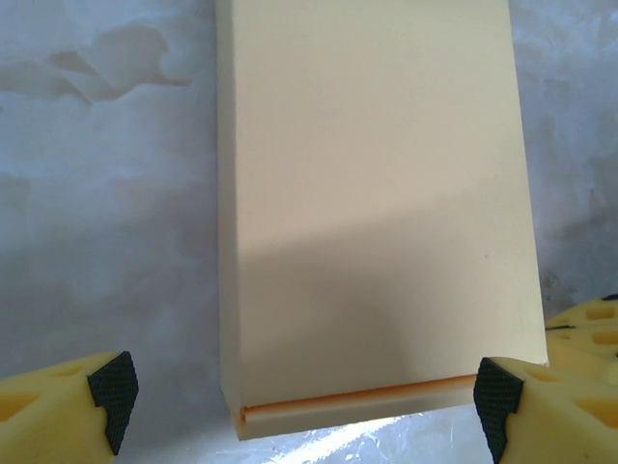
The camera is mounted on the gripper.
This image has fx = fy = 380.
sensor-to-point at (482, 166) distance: 0.125 meters
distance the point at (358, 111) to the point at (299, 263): 0.050 meters
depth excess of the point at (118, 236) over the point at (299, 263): 0.023 meters
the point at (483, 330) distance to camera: 0.118 meters
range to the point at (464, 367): 0.115 meters
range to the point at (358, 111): 0.116 meters
